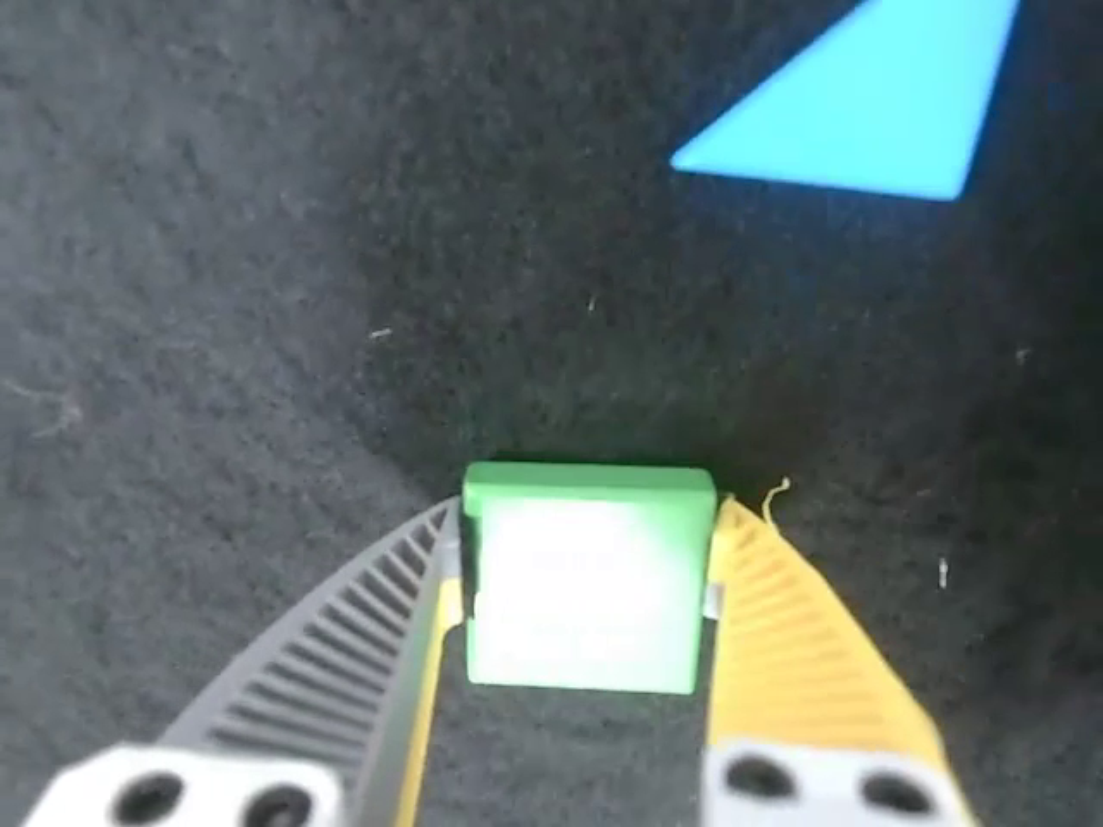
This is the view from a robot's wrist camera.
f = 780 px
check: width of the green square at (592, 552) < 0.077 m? Yes.
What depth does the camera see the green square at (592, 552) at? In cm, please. About 11.1 cm.
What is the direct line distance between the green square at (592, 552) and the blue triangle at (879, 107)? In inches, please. About 2.6 in.
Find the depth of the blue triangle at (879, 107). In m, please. About 0.093 m.
